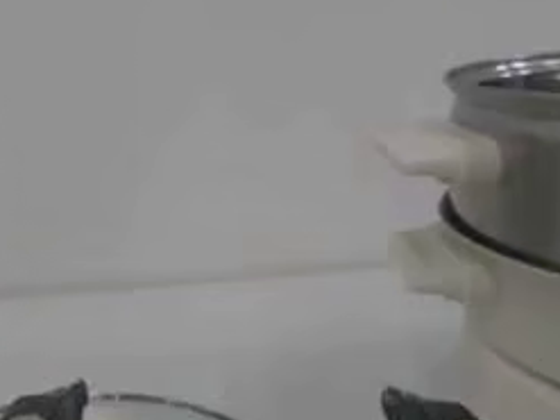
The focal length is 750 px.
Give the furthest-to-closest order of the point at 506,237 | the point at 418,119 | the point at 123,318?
1. the point at 418,119
2. the point at 123,318
3. the point at 506,237

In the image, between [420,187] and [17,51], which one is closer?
[17,51]

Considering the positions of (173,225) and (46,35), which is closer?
(46,35)

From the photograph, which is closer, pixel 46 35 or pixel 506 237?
pixel 506 237

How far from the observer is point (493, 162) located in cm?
33.7

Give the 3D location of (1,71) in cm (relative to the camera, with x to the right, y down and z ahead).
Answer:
(-26.3, -13.0, 68.2)

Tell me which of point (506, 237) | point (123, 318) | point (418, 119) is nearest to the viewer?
point (506, 237)

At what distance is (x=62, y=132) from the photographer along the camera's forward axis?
0.703 meters

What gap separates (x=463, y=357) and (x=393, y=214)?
0.352m

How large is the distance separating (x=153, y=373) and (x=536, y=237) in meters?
0.340

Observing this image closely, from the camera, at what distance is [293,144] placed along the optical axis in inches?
28.80

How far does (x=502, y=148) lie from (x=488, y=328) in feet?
0.297

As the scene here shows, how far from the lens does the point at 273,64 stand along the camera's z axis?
709 millimetres

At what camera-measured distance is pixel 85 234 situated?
731 millimetres

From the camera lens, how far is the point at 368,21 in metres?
0.708

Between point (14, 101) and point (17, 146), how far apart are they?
44 mm

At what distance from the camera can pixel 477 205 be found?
362 mm

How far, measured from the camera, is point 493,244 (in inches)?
13.85

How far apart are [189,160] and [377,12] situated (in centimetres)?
22.4

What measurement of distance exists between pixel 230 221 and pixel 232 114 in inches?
4.18

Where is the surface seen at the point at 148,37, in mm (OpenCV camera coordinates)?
(-124, -160, 689)

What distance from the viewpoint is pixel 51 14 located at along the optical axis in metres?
0.674

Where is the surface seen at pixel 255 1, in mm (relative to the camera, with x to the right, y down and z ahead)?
(-24, -192, 692)
